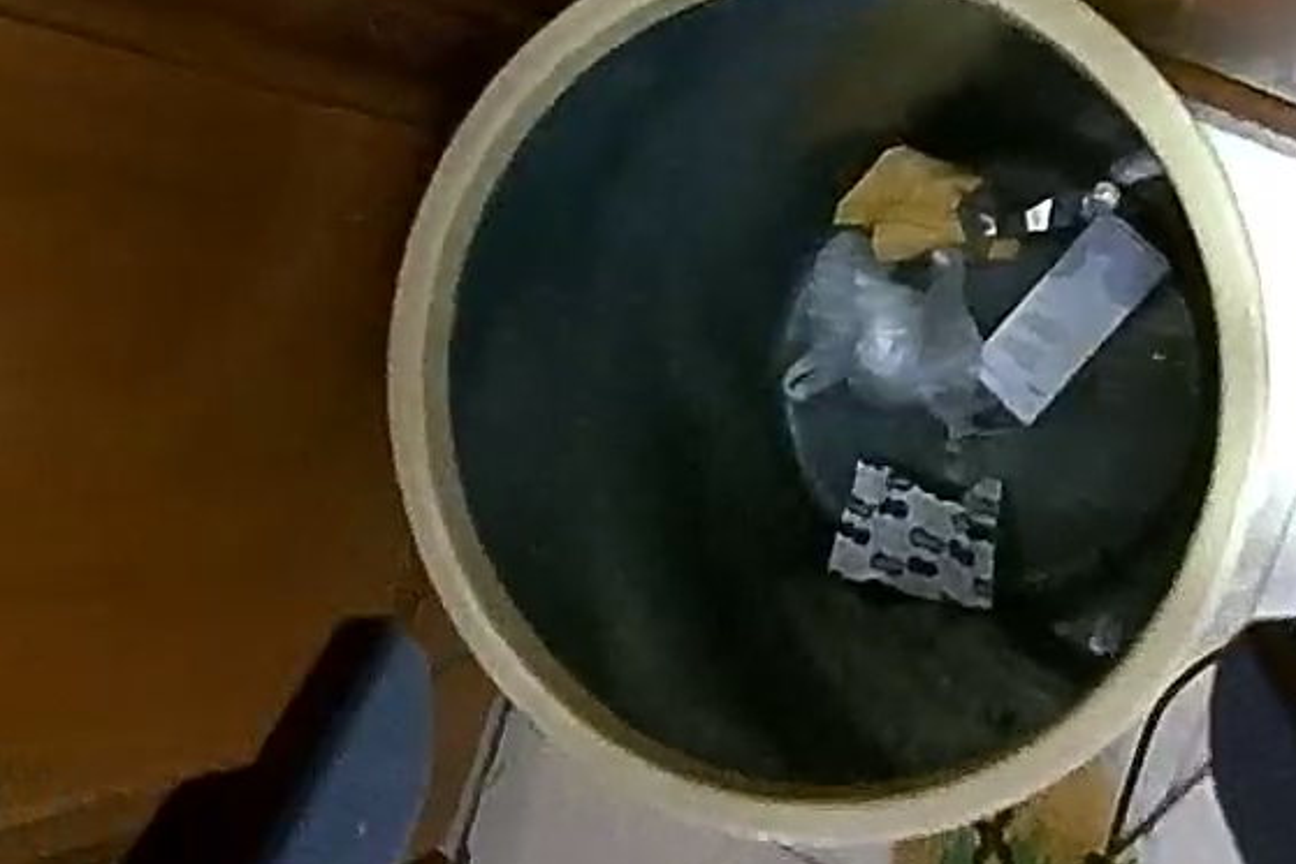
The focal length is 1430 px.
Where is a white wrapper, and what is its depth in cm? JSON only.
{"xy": [1065, 325], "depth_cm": 52.7}
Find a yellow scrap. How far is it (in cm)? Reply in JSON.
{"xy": [903, 193], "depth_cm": 53.2}
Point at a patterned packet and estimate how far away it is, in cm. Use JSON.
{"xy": [921, 533], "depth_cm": 55.1}
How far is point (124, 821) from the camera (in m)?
0.365
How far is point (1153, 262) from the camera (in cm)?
51.6
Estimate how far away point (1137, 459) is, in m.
0.526
